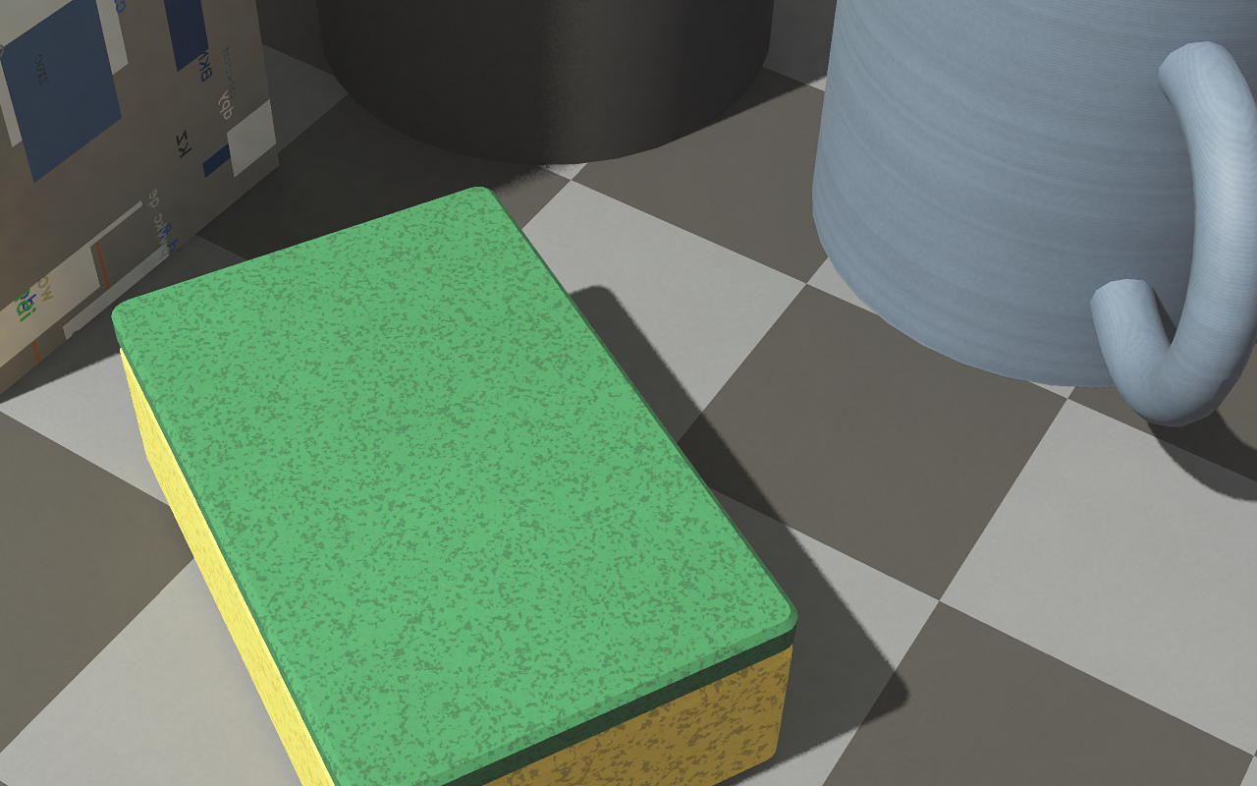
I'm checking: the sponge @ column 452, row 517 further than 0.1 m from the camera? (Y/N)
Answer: Y
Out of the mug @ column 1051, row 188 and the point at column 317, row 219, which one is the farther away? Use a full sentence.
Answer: Of the mug @ column 1051, row 188 and the point at column 317, row 219, the one with the larger depth is the point at column 317, row 219.
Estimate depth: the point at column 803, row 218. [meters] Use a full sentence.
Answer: The scene depth at the point at column 803, row 218 is 0.327 m.
